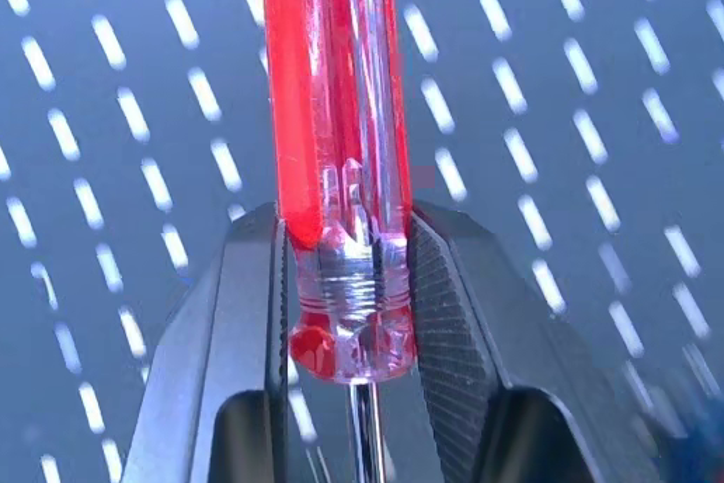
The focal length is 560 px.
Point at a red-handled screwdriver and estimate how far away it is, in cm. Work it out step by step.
Position in the image: (343, 164)
Edge pixels: (279, 186), (407, 176)
Apparent size = sqrt((407 - 279)^2 + (186 - 176)^2) = 128 px
Physical size ≈ 2.2 cm
Depth = focal length * physical size / apparent size = 560 * 2.2 / 128 = 9.6 cm
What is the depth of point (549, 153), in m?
0.152
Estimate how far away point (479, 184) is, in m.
0.153
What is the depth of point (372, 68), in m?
0.091
